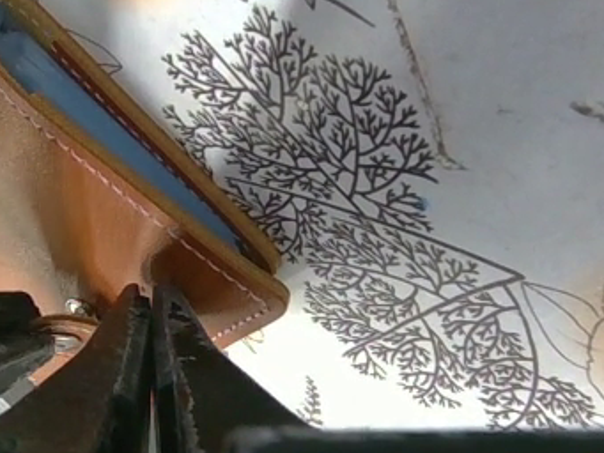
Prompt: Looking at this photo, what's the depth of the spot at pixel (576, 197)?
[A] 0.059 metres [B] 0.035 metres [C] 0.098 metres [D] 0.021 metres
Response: C

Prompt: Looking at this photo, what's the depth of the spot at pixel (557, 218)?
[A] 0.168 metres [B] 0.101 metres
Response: B

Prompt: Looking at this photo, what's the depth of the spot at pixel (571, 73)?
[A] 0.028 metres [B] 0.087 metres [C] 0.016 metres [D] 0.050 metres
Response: B

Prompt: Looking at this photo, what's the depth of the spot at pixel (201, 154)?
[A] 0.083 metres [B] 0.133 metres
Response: B

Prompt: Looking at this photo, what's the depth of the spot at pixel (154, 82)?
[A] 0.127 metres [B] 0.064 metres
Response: A

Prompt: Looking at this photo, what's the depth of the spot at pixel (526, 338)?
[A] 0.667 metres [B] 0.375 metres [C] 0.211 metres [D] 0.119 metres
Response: D

